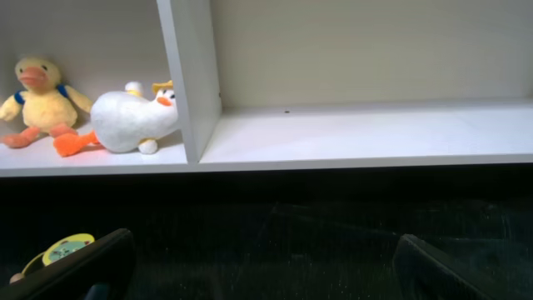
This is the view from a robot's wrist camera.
[INFO] jaw tip to the yellow duck plush at (x=43, y=102) distance: 435 mm
[INFO] sideways move to the white duck plush at (x=132, y=120): left: 163 mm
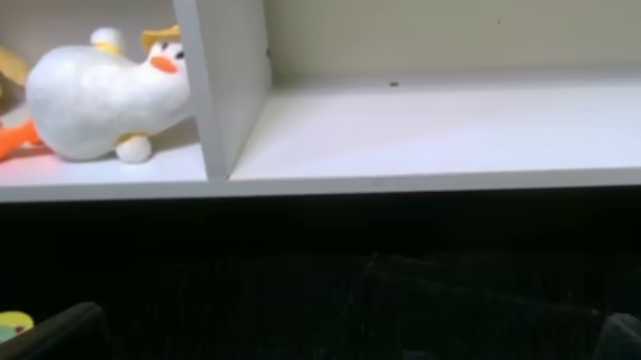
[INFO] jaw tip to the white duck plush distance: 283 mm
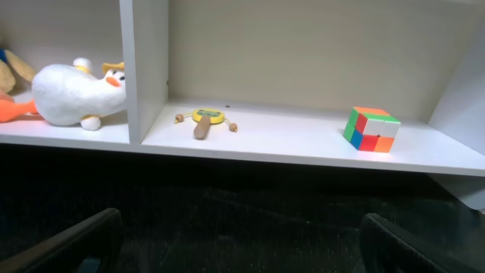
[INFO] jaw tip to the rattle distance: 289 mm
